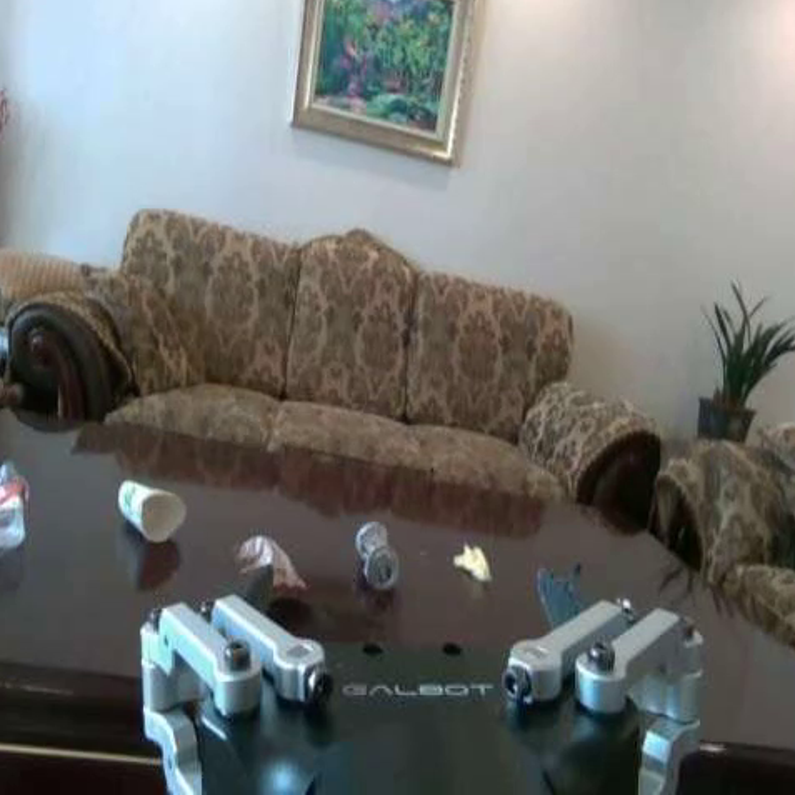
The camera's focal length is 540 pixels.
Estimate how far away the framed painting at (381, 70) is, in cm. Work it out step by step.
Real size: about 79.3 cm
Edges: (301, 61), (466, 80)
Size in the image = sqrt((466 - 301)^2 + (80 - 61)^2) = 166 px
Depth = focal length * real size / size in the image = 540 * 79.3 / 166 = 258.0 cm
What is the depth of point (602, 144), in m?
2.72
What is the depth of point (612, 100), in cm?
270.2
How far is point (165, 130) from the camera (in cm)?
255.5
